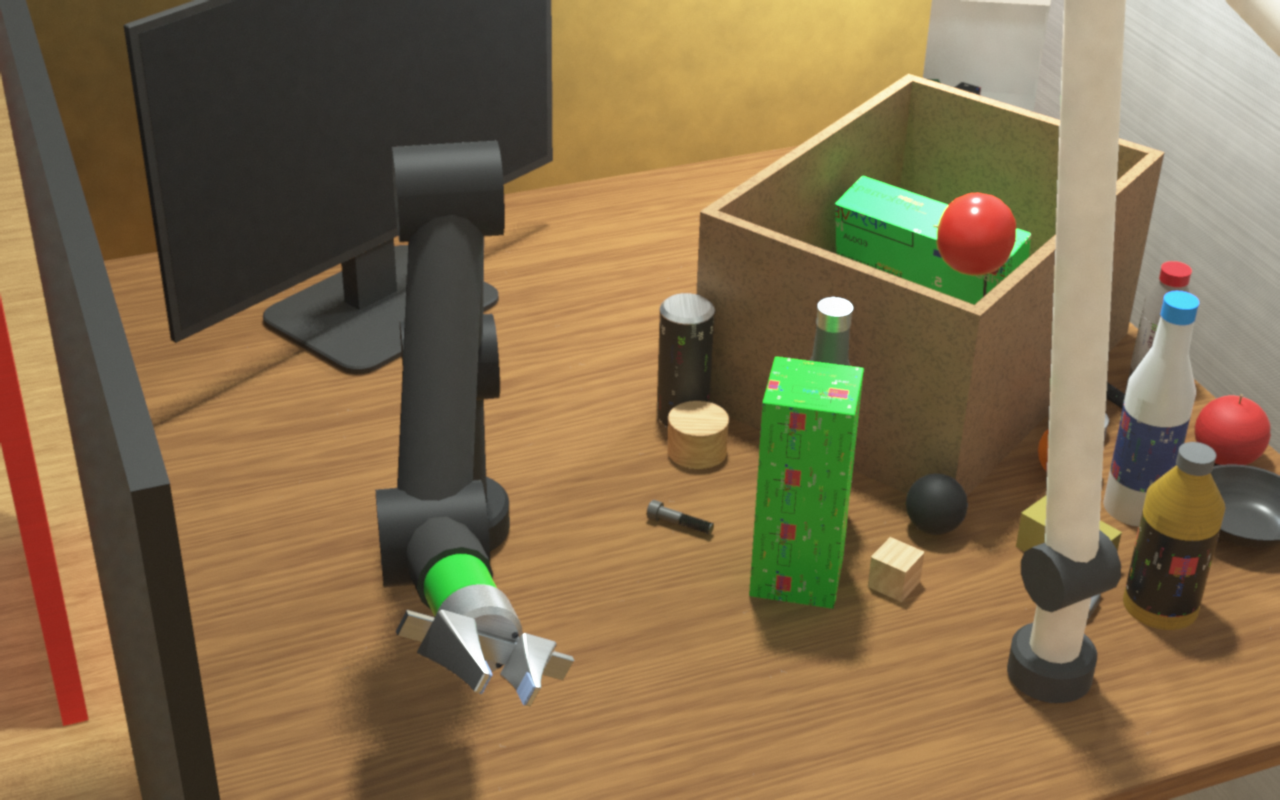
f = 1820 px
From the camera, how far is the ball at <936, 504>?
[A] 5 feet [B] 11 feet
A
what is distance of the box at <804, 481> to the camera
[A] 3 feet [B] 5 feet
B
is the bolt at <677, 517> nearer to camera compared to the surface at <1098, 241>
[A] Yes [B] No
B
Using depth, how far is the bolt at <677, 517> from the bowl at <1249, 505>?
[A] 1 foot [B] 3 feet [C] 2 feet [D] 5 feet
C
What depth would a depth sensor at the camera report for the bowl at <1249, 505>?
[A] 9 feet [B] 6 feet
B
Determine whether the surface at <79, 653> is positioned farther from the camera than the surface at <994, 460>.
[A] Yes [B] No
A
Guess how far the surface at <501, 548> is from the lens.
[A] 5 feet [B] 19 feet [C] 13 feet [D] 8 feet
A
